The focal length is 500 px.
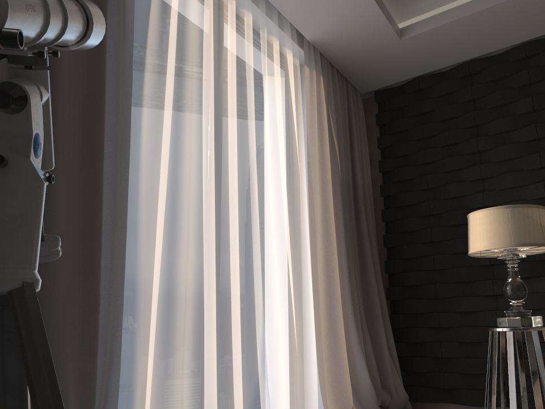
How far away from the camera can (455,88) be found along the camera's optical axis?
11.7ft

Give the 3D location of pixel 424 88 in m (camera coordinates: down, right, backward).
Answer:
(-0.90, 1.18, -3.76)

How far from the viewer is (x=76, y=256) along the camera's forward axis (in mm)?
1499

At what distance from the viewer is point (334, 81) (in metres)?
3.64

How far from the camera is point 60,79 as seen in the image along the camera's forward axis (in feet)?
5.10

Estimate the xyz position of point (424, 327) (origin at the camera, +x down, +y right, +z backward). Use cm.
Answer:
(88, 108, -346)

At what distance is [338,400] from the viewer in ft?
9.73

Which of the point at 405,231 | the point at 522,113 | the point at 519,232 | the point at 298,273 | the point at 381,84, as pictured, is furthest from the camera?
the point at 381,84

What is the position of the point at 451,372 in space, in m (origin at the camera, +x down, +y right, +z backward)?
(1.14, 1.21, -3.29)

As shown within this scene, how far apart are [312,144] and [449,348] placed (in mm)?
1657

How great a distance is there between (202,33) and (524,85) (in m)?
2.23

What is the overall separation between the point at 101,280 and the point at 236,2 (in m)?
1.75

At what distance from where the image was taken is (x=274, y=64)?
116 inches

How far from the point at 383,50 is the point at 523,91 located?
1.01 m

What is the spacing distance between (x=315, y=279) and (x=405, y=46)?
1726mm

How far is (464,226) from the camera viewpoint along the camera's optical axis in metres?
3.38

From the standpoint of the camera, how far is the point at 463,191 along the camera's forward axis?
340 centimetres

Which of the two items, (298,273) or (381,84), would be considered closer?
(298,273)

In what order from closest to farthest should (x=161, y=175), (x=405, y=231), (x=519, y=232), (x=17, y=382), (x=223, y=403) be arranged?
(x=17, y=382) → (x=161, y=175) → (x=223, y=403) → (x=519, y=232) → (x=405, y=231)

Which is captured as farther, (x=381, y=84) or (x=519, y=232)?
(x=381, y=84)

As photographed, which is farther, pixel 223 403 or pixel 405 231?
pixel 405 231

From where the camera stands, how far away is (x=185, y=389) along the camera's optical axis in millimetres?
2043

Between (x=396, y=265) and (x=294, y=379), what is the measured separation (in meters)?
1.35
